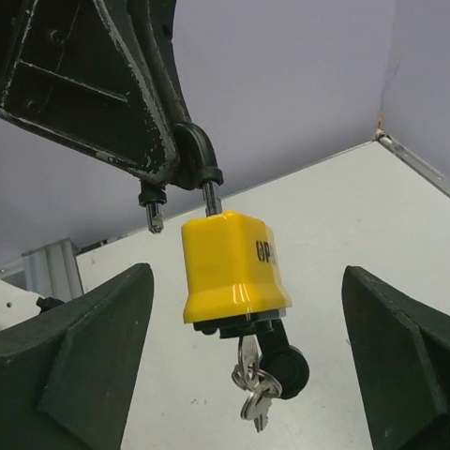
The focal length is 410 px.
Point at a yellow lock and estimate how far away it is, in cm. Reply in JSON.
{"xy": [236, 291], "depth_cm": 12.4}
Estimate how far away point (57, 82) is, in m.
0.17
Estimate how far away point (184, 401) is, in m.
0.57
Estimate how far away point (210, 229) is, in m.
0.13
